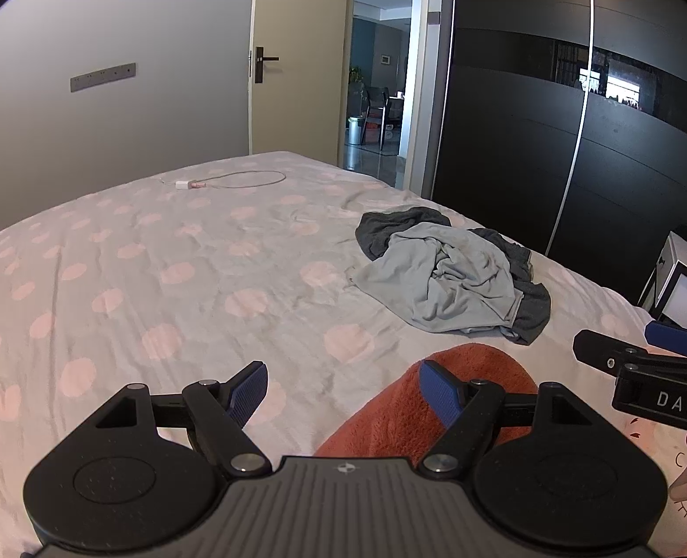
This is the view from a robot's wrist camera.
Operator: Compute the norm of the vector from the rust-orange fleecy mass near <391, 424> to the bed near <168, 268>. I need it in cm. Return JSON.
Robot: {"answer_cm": 53.6}
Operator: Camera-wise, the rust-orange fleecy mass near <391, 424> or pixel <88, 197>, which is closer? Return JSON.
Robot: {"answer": "rust-orange fleecy mass near <391, 424>"}
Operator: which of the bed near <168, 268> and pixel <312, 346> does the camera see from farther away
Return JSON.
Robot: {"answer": "bed near <168, 268>"}
